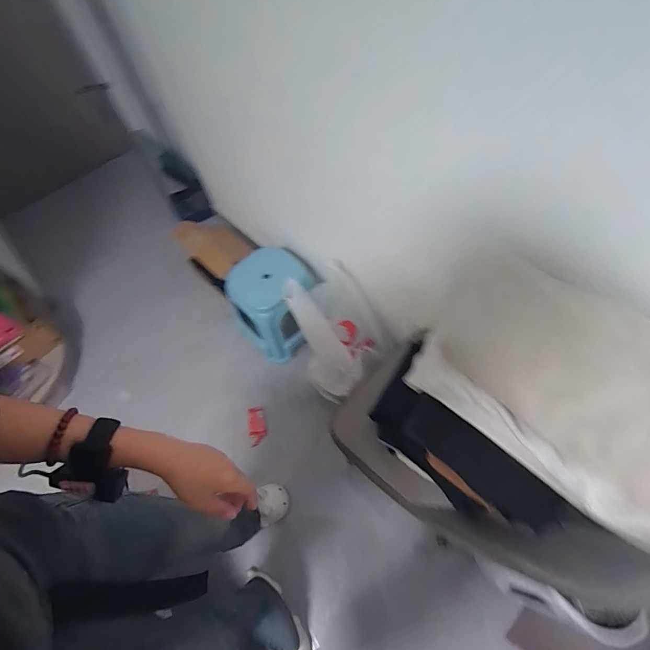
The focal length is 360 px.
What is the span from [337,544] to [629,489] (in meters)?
1.115

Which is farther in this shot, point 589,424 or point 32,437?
point 589,424

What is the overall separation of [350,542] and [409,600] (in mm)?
257

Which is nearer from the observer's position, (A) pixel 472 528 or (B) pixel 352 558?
(A) pixel 472 528

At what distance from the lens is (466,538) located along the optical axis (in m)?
0.712

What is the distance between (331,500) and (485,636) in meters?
0.604

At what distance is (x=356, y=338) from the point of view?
1196 mm

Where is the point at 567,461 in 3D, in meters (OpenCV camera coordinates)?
(0.320, 0.180, 0.469)

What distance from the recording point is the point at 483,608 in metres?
1.037

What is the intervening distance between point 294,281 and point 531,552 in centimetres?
94.2

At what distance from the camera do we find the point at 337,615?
1166mm

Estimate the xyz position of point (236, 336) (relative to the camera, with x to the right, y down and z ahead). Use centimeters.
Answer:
(-37.5, 4.9, 154.5)

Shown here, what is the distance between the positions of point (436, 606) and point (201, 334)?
1.329 metres

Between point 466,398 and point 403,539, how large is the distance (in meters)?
0.929

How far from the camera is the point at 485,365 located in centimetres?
54.8

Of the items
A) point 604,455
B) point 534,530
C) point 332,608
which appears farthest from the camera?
point 332,608

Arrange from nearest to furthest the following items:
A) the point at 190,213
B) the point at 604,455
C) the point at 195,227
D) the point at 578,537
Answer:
the point at 604,455 → the point at 578,537 → the point at 195,227 → the point at 190,213

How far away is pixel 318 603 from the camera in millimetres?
1197

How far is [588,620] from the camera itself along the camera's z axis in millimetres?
603

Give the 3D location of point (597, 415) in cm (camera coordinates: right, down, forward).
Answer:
(34.5, 11.5, 44.8)

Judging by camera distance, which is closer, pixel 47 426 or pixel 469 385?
pixel 47 426

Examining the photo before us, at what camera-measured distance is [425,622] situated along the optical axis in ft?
3.526

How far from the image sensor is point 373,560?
49.05 inches
